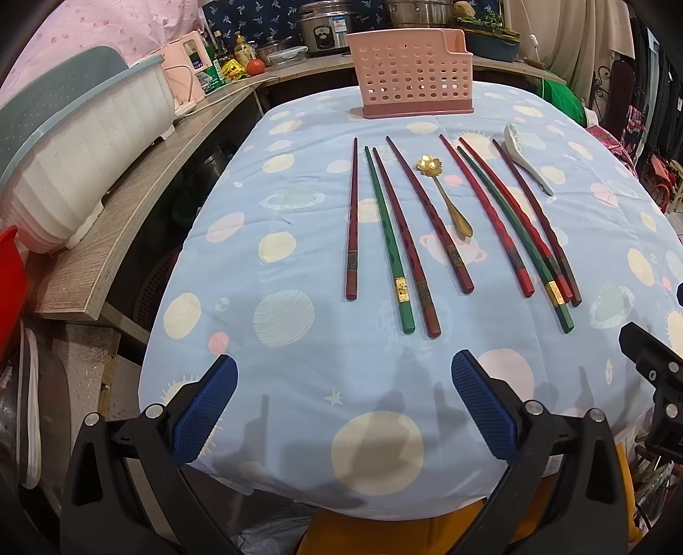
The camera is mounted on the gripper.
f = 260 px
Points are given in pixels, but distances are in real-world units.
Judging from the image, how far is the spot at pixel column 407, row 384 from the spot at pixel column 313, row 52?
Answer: approximately 115.5 centimeters
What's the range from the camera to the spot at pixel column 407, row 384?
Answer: approximately 14.3 centimeters
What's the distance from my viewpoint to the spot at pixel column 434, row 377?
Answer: approximately 14.1 centimeters
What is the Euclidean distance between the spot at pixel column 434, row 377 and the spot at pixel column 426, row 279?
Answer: approximately 7.0 centimeters
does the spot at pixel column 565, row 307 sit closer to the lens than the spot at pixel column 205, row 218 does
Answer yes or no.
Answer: yes
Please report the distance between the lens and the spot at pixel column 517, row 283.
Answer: approximately 16.1 centimeters
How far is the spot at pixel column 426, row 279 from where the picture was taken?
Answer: approximately 17.9 centimeters
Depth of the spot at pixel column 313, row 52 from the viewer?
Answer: approximately 76.2 centimeters
